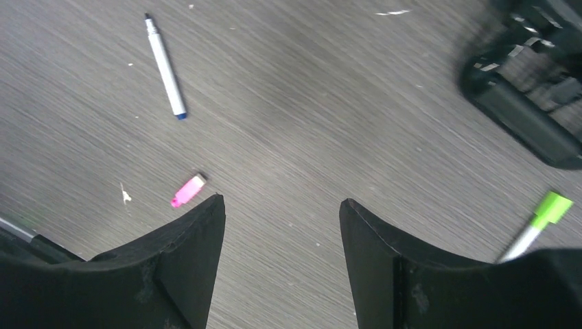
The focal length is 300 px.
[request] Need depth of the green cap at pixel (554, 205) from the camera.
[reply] 0.256 m, roughly.
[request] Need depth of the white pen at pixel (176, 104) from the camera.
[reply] 0.255 m, roughly.
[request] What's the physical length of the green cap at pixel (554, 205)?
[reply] 0.035 m.
